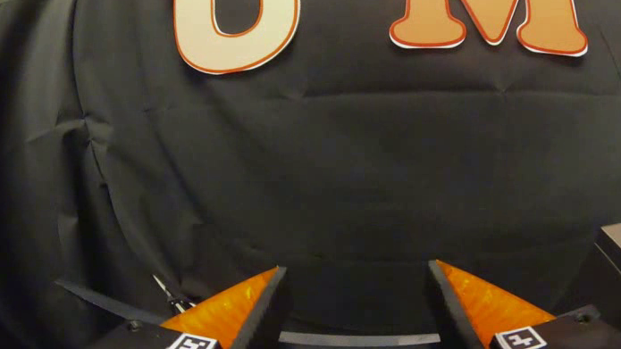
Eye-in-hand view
is the spot at pixel (167,131) nearer to camera compared to the spot at pixel (209,276)
Yes or no?
Answer: yes
Roughly how far is the spot at pixel (386,9) from the spot at pixel (209,276) in the actual scene in mm?
Answer: approx. 811mm
Check which of the spot at pixel (386,9) and the spot at pixel (184,184) is farther from the camera.
Answer: the spot at pixel (184,184)
How far is the spot at pixel (493,199) from me, looking through this camera in mm?
Answer: approx. 448mm
What is the direct line distance between the spot at pixel (599,169) and the spot at pixel (493,199) in mm?
Answer: approx. 255mm
Depth to the spot at pixel (279,188), please. Report lengths in mm.
Answer: approx. 548mm
